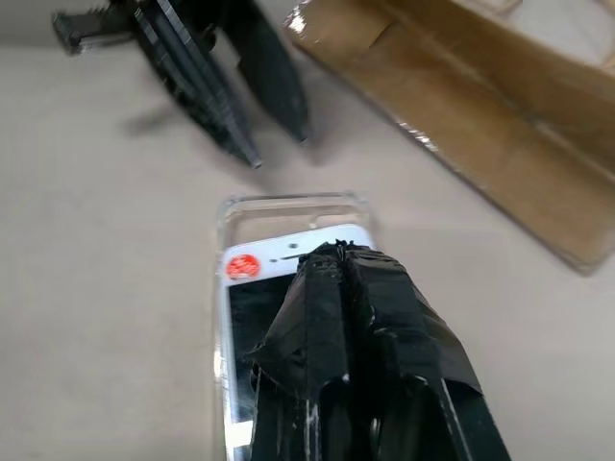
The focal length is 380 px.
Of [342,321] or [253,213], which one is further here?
[253,213]

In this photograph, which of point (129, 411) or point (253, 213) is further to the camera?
point (253, 213)

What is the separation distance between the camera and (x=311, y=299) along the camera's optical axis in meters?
0.07

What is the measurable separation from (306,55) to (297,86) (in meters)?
0.06

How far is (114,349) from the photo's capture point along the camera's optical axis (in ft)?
0.40

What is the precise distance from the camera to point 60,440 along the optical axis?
106mm

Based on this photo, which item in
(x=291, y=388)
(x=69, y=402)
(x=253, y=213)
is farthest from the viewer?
(x=253, y=213)

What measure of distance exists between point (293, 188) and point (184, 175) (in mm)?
46

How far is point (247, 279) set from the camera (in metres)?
0.13

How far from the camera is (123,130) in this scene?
167 mm

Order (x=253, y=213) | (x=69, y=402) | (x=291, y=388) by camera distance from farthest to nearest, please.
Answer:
(x=253, y=213) → (x=69, y=402) → (x=291, y=388)

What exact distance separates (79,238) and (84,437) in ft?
0.22

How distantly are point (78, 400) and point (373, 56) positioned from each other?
19.5cm

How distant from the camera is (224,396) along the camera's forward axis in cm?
11.4

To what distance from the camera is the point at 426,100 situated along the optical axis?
18.4 centimetres

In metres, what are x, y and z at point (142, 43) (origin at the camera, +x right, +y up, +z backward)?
(-0.061, 0.072, -0.144)

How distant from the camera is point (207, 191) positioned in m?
0.15

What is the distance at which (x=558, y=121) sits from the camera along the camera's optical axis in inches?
6.49

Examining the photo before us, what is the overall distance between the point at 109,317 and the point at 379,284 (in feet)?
0.32

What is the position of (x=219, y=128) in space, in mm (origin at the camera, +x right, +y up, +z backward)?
(-31, 38, -141)

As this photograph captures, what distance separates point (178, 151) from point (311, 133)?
0.06 metres

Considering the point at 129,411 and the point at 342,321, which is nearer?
the point at 342,321

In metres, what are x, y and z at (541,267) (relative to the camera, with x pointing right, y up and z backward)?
(0.090, -0.014, -0.141)
